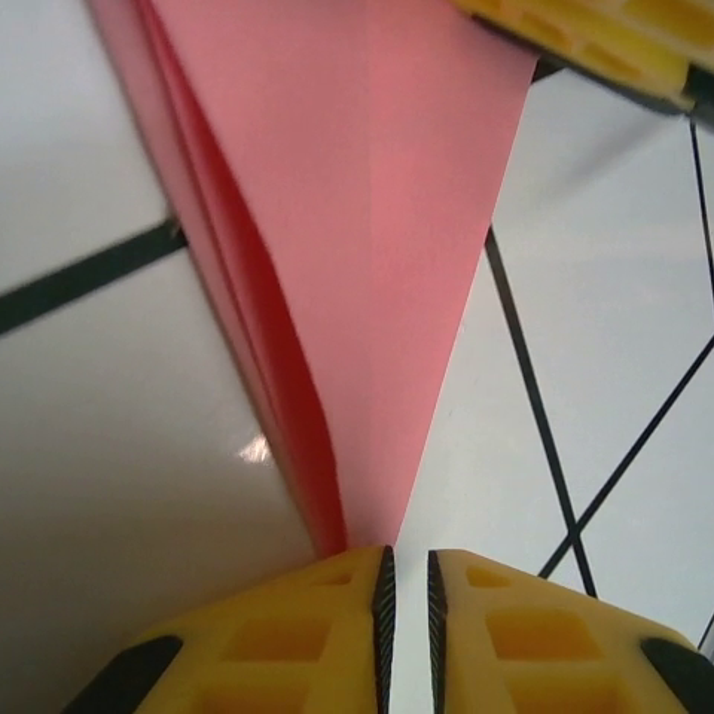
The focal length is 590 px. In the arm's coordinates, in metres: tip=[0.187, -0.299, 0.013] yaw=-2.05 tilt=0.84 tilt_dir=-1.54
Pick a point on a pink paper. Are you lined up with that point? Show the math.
Pink paper: at (377, 268)
Going straight down, the gripper lands at: (379, 560)
Error right in the image: about -0.001 m
Error up in the image: about 0.048 m
Image right, in the arm's axes = (cos(yaw), sin(yaw)) = (cos(-2.05), sin(-2.05)) = (-0.461, -0.887)
Image up, in the arm's axes = (-sin(yaw), cos(yaw)) = (0.887, -0.461)
Move = error right * image right + error up * image up = -0.001 * (-0.461, -0.887) + 0.048 * (0.887, -0.461) = (0.043, -0.021) m
New position = tip + move = (0.187, -0.299) + (0.043, -0.021) = (0.230, -0.320) m
Distance to move = sqrt(0.043^2 + (-0.021)^2) = 0.048 m
Lined up (within 0.02 m)? 0.048 >= 0.02, so no
